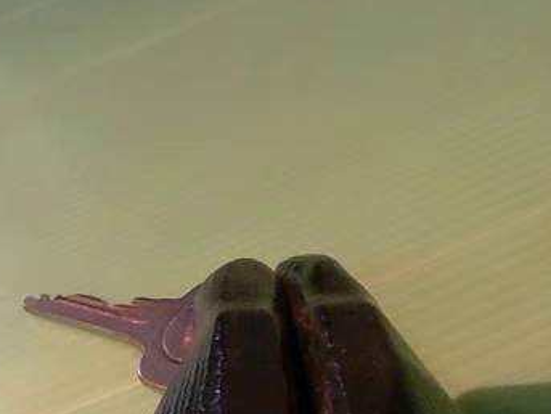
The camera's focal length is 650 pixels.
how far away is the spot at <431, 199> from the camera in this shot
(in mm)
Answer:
roughly 131 mm
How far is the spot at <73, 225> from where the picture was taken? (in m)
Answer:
roughly 0.146 m
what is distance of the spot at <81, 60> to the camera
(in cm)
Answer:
roughly 20.6 cm
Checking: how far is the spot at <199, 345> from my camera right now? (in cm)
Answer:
roughly 7.5 cm
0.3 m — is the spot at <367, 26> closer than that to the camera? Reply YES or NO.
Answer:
YES
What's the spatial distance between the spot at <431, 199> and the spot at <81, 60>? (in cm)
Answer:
roughly 12.8 cm
